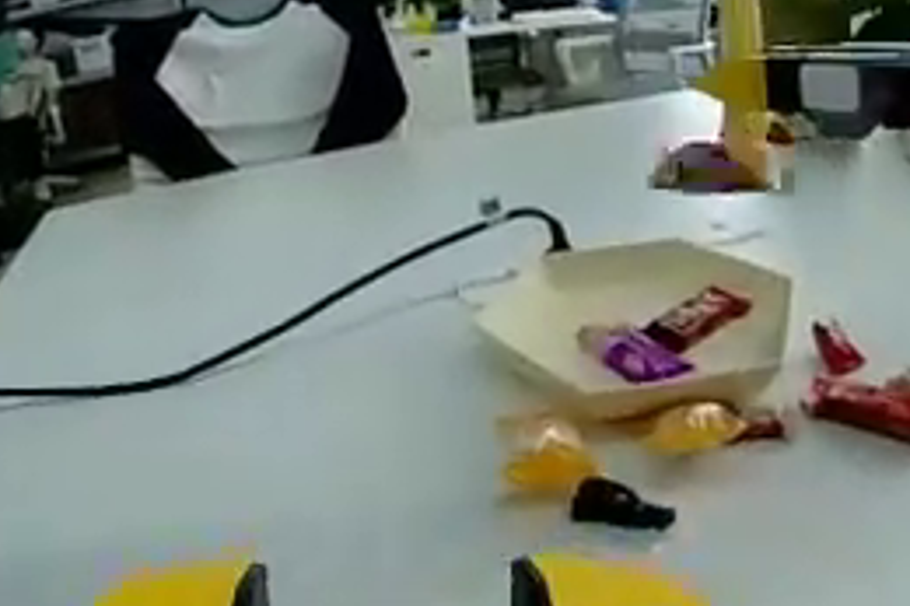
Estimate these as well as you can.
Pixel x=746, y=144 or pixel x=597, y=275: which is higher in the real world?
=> It's pixel x=746, y=144.
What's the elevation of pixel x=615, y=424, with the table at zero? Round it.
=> It's 0.00 m up.
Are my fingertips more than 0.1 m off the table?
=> Yes
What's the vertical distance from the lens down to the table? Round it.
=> It's 0.25 m up.
